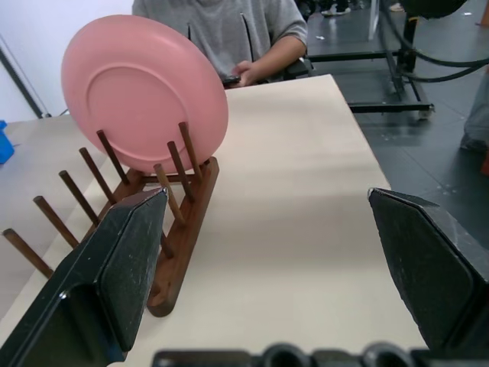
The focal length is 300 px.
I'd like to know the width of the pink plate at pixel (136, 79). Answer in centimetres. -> 19.4cm
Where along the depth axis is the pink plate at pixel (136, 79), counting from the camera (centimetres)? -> 32.0cm
